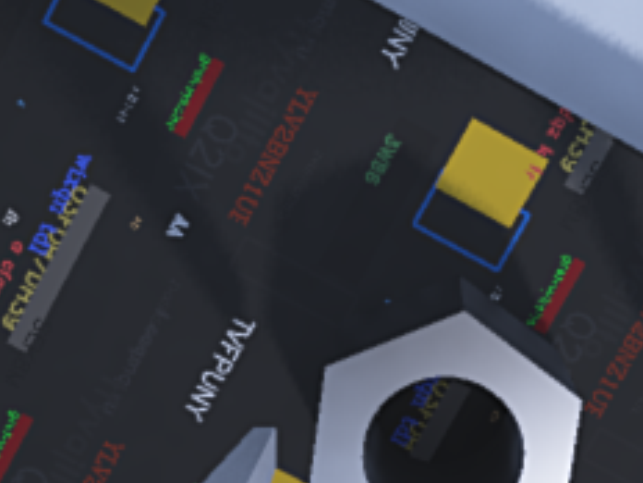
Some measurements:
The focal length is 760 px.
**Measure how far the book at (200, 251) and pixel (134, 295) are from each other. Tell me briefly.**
I get 1.4 cm.

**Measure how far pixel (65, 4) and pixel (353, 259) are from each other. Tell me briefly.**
I get 6.5 cm.

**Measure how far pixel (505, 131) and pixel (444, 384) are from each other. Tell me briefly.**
I get 4.6 cm.

